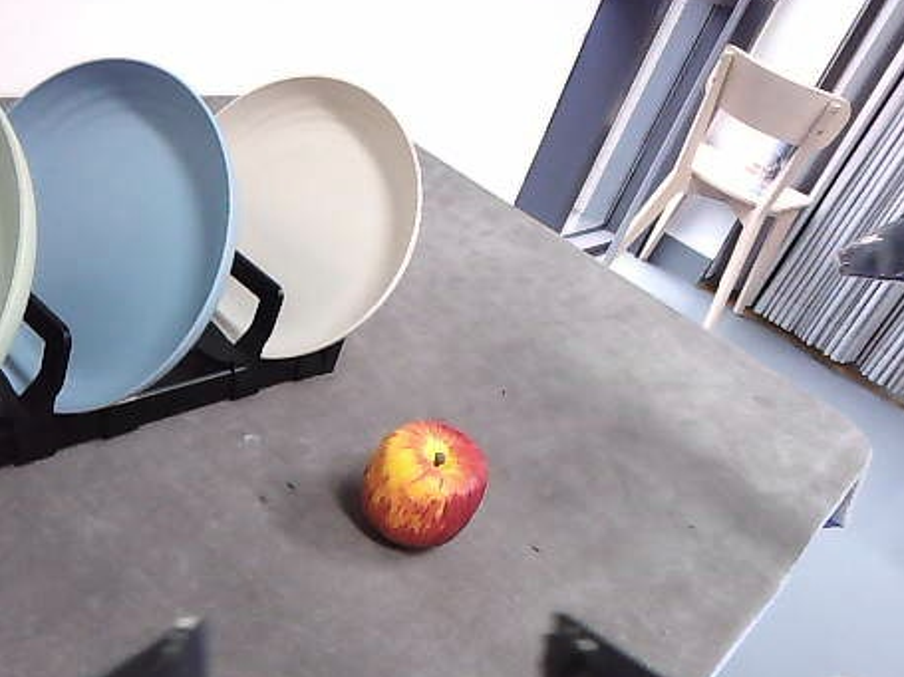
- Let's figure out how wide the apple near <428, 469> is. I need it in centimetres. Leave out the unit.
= 6.8
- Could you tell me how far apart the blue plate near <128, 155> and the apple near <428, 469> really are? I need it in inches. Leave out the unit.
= 9.9
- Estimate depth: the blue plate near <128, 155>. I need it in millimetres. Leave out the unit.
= 523
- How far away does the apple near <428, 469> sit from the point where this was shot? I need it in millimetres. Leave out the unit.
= 515
